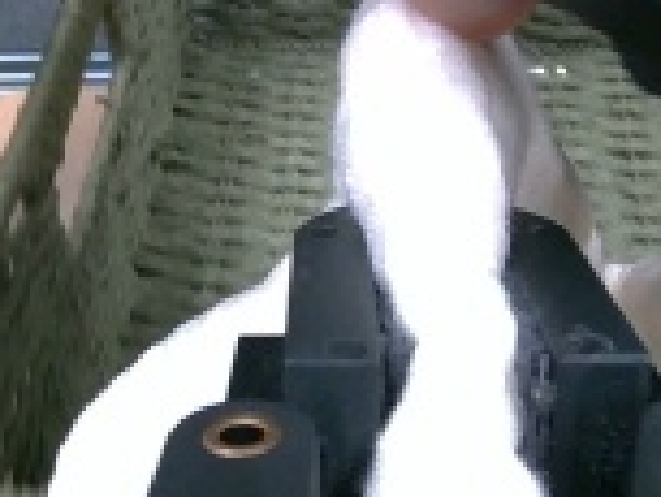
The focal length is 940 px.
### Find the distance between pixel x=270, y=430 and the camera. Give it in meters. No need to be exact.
Approx. 0.07m.

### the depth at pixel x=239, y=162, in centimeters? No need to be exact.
Approx. 37cm.

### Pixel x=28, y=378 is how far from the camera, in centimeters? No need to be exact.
Approx. 22cm.

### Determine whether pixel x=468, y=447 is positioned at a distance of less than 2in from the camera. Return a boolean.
False

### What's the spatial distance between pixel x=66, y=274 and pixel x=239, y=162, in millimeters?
Approx. 131mm.

